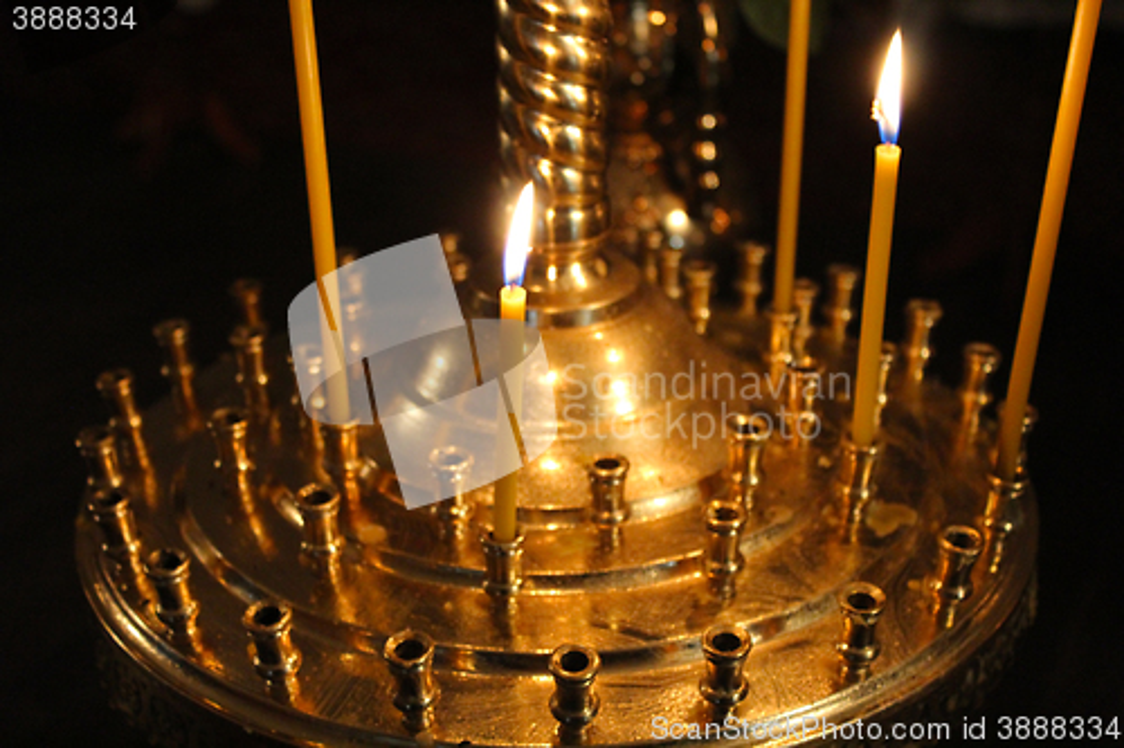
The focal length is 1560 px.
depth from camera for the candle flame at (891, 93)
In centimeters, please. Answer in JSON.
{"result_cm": 50.4}
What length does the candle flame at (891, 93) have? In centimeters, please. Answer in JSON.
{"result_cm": 3.6}
